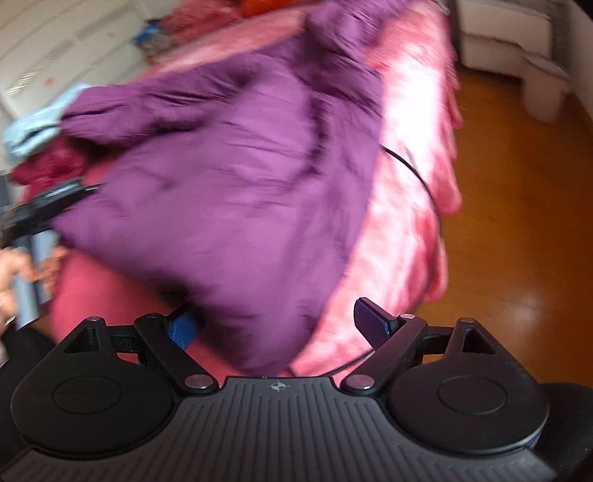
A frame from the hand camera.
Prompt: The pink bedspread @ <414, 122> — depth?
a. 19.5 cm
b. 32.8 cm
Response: b. 32.8 cm

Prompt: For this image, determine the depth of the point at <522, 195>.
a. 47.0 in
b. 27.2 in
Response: b. 27.2 in

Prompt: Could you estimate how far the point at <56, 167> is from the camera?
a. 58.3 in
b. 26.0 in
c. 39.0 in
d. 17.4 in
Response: d. 17.4 in

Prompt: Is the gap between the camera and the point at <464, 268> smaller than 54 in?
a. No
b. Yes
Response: b. Yes

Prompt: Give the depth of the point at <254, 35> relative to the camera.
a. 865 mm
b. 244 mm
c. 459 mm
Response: a. 865 mm

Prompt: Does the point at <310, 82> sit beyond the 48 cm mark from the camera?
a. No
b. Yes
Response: a. No

